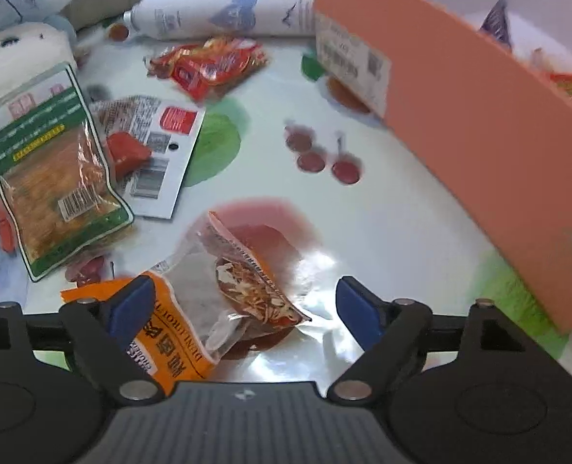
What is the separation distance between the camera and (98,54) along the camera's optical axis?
339 mm

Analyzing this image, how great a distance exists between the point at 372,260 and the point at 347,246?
0.018 metres

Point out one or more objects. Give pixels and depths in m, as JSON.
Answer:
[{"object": "red packet", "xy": [210, 63], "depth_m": 0.293}, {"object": "pale blue paper bag", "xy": [4, 0], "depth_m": 0.195}, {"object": "white spray bottle", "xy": [227, 12], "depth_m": 0.296}, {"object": "green-edged packet", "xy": [53, 169], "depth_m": 0.223}]

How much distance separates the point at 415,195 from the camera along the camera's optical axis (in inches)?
9.43

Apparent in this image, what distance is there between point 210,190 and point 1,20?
0.261 m

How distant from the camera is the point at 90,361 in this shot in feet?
0.216

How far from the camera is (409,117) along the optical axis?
23.8 cm

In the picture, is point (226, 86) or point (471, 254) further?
point (226, 86)

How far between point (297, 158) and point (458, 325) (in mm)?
186

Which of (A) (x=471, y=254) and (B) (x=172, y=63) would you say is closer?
(A) (x=471, y=254)

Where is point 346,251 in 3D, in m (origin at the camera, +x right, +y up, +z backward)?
(0.037, -0.012, -0.223)

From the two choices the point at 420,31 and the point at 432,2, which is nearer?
the point at 432,2

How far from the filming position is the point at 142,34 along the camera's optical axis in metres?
0.351

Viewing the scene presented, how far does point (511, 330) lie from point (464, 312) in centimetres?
12.8

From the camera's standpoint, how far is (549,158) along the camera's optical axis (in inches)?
5.64

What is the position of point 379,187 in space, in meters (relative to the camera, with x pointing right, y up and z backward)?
(0.065, 0.030, -0.244)

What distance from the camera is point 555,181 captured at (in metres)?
0.146

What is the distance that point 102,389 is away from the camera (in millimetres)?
60
